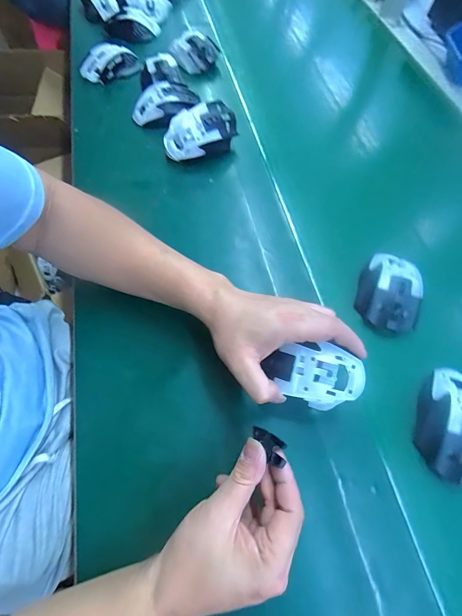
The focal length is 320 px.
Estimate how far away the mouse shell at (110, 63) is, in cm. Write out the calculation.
Edge pixels: (80, 66), (142, 66)
True span ≈ 12.2 cm
Span in pixels = 142 − 80 = 62 px
Distance = focal length × true span ÷ span in pixels = 320 × 12.2 ÷ 62 = 63.0 cm
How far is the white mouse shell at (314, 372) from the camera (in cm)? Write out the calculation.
Edge pixels: (270, 354), (361, 394)
True span ≈ 9.6 cm
Span in pixels = √((361 − 270)² + (394 − 354)²) = 99 px
Distance = focal length × true span ÷ span in pixels = 320 × 9.6 ÷ 99 = 31.0 cm
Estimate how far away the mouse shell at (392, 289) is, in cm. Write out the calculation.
Edge pixels: (388, 253), (388, 335)
True span ≈ 10.4 cm
Span in pixels = 335 − 253 = 82 px
Distance = focal length × true span ÷ span in pixels = 320 × 10.4 ÷ 82 = 40.6 cm
